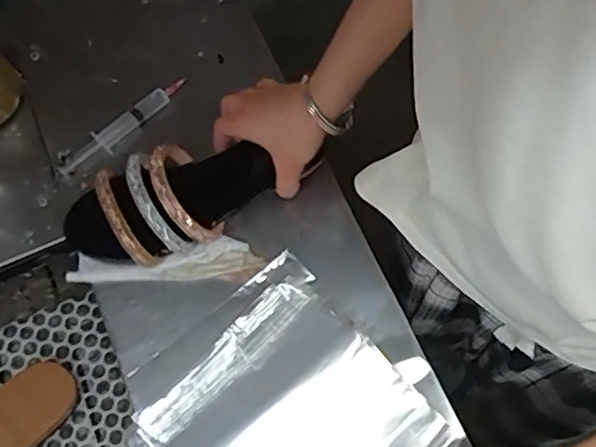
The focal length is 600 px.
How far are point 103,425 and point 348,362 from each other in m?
0.221

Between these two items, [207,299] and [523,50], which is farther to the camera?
[207,299]

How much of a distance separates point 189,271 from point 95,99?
8.42 inches

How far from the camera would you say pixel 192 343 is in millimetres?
529

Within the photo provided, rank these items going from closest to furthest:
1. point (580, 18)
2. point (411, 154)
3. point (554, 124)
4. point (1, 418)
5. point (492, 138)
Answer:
point (580, 18) < point (554, 124) < point (492, 138) < point (411, 154) < point (1, 418)

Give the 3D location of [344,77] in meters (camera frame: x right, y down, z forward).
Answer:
(0.037, -0.115, 0.469)

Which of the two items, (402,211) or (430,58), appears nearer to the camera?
(430,58)

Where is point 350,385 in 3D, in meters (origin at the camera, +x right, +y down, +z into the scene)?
(0.045, 0.138, 0.514)

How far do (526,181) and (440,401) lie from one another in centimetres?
26.7

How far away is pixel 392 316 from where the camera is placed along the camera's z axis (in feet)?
1.749

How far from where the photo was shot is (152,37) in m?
0.648

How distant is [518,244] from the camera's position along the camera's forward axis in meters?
0.338

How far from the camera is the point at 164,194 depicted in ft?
1.667

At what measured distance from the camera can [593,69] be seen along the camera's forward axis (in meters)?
0.235

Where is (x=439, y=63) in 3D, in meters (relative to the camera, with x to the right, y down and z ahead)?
(0.072, -0.081, 0.301)

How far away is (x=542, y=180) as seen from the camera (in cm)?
29.0

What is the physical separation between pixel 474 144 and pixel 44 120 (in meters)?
0.449

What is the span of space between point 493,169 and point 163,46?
0.449 metres

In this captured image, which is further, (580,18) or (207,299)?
(207,299)

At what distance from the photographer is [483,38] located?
10.19 inches

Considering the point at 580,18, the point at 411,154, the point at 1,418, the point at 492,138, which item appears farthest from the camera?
the point at 1,418

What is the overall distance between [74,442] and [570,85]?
48.9 cm

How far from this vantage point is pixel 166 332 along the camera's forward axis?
0.535 m
